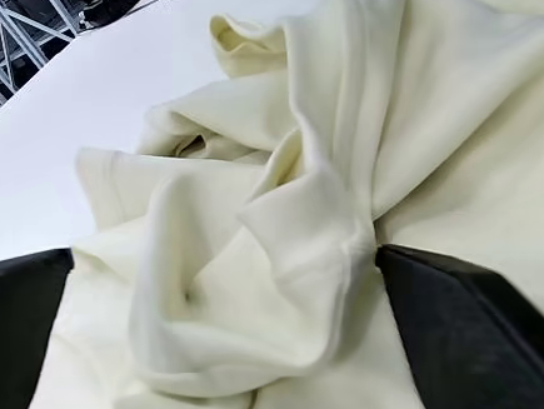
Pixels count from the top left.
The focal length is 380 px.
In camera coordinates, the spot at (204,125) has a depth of 16.6 cm.
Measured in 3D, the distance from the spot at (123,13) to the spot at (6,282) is 83.2 cm.
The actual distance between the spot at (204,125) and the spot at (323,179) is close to 8.3 cm.
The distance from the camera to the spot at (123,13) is 76.8 cm.
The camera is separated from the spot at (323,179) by 10.0 cm.
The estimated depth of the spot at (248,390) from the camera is 9.3 cm.
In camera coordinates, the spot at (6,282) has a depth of 6.9 cm.
